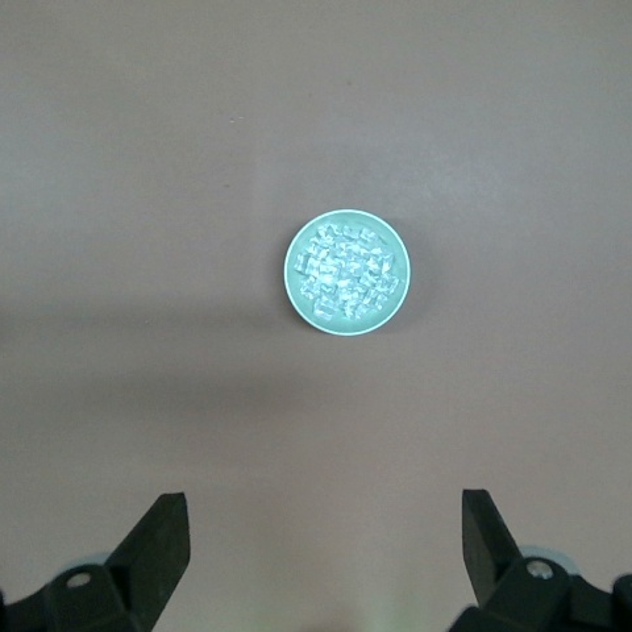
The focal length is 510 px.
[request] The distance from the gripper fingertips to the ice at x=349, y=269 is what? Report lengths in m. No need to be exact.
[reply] Distance is 0.43 m.
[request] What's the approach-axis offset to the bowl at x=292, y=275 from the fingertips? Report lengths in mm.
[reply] About 408 mm.
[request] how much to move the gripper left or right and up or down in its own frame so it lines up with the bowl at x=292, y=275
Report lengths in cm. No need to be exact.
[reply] Shift 6 cm to the left and 6 cm up.
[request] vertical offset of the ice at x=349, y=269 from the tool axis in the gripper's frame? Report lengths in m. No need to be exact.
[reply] In the gripper's own frame, the vertical correction needed to align with the ice at x=349, y=269 is 0.07 m up.
